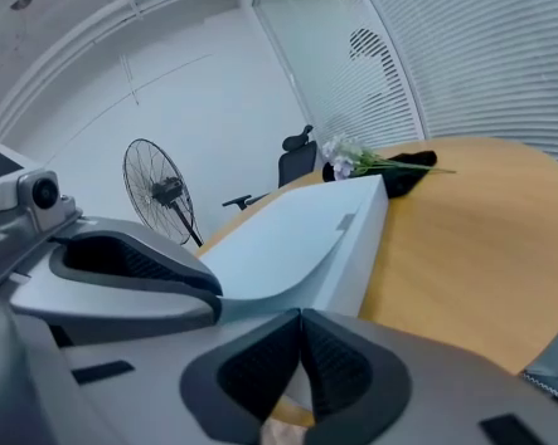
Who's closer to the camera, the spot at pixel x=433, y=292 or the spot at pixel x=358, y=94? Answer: The spot at pixel x=433, y=292.
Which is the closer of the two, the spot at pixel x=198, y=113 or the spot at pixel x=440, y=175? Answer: The spot at pixel x=440, y=175.
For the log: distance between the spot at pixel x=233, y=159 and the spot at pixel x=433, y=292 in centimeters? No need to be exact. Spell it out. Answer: One hundred eighty-four centimetres.
